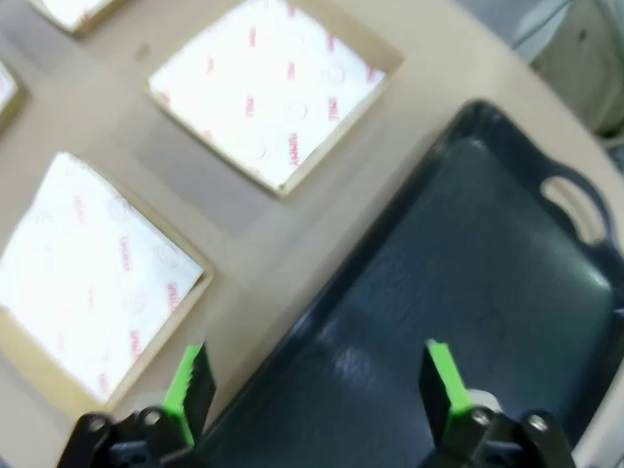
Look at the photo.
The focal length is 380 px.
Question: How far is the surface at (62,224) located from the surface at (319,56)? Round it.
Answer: Straight line: 23 cm.

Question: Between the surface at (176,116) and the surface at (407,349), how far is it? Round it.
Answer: It comes to 23 cm.

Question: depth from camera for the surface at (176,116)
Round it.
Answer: That's 25 cm.

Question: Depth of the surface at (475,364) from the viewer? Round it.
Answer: Roughly 27 cm from the viewpoint.

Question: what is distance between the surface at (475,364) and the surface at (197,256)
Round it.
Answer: approx 22 cm

